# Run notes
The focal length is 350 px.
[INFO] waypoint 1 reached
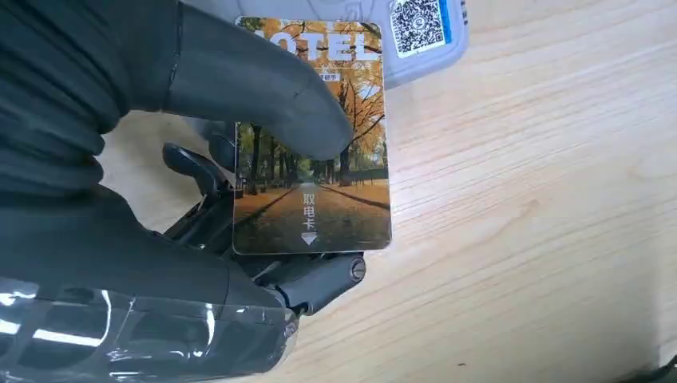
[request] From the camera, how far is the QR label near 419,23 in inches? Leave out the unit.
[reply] 5.5
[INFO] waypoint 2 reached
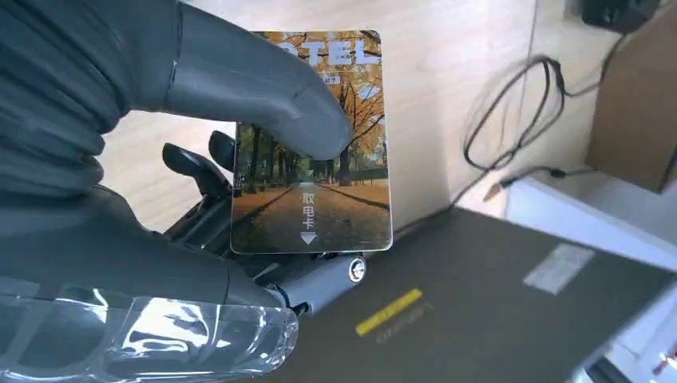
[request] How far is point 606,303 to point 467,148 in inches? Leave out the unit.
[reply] 9.8
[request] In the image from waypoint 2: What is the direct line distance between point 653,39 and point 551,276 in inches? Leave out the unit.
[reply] 19.5
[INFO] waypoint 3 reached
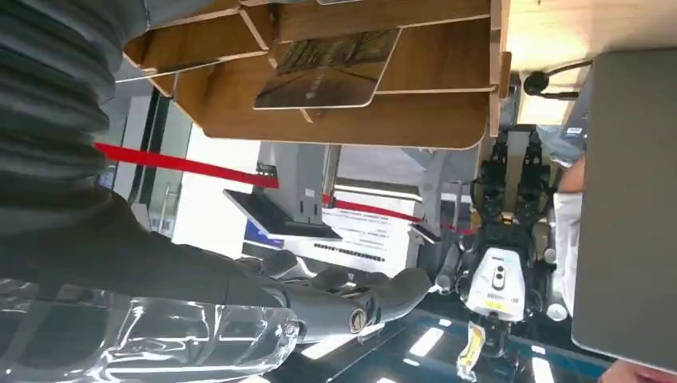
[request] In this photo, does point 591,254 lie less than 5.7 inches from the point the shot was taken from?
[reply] No.
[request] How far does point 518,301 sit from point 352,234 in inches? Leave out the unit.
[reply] 234.3
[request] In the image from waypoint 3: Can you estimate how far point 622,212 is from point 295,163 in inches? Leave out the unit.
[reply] 46.0
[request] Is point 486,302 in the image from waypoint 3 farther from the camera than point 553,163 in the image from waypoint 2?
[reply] Yes.
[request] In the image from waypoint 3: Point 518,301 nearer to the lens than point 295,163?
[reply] No.
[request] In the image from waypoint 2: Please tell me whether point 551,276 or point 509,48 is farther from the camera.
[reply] point 509,48
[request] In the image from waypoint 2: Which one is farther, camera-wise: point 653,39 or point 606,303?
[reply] point 653,39
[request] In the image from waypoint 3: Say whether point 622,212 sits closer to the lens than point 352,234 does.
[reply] Yes.
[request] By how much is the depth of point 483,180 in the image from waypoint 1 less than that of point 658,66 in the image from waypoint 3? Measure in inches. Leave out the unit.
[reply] 2.1
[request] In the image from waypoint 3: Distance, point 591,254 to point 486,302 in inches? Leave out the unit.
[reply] 71.0
